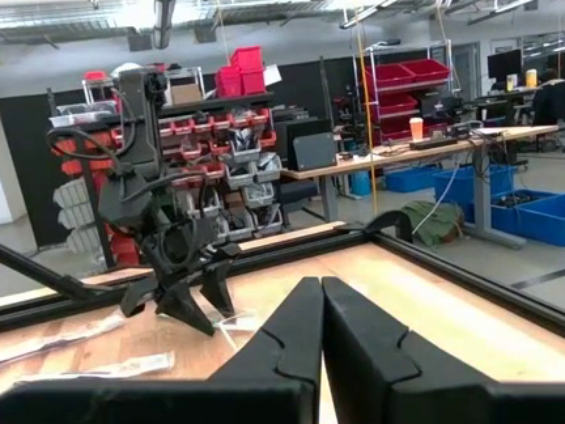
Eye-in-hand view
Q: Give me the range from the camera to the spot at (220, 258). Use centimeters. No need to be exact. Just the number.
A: 60
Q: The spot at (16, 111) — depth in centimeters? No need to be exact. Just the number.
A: 363
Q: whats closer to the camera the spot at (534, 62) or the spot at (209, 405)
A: spot at (209, 405)
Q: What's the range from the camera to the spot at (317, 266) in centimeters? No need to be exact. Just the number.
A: 71
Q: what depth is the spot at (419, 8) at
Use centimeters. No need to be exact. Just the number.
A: 516
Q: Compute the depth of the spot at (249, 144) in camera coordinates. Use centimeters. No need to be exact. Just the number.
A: 227
